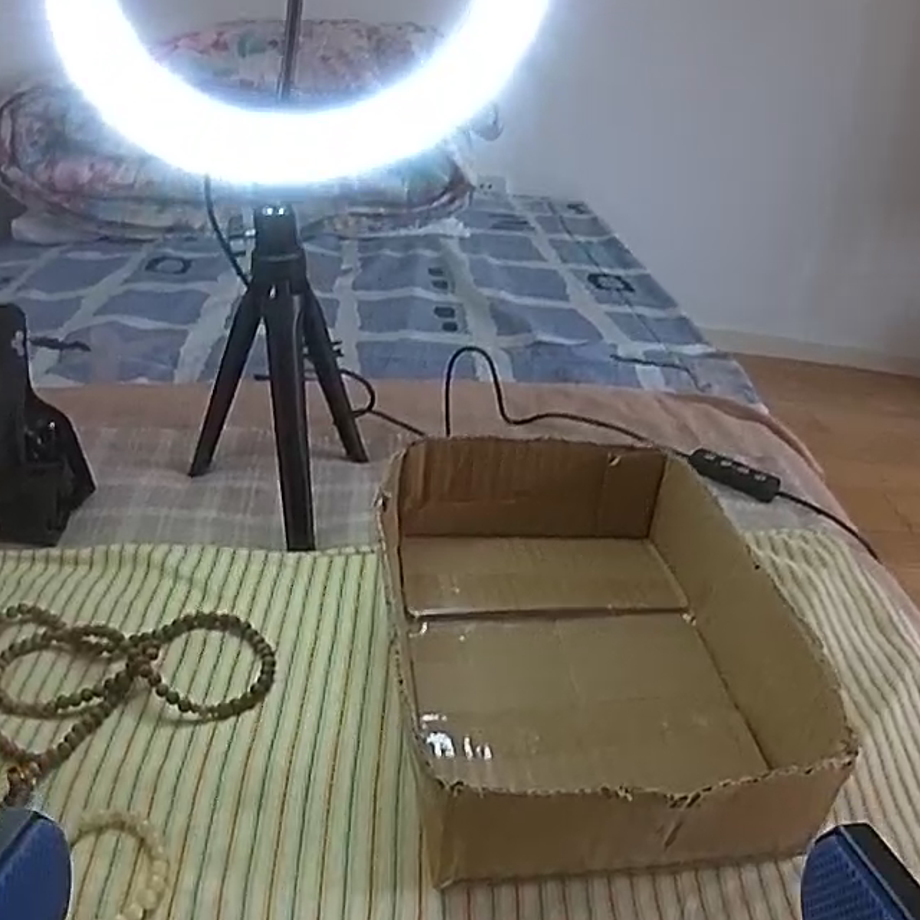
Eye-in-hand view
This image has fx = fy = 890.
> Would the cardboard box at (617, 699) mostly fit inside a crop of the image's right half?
yes
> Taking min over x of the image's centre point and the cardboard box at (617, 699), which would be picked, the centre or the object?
the centre
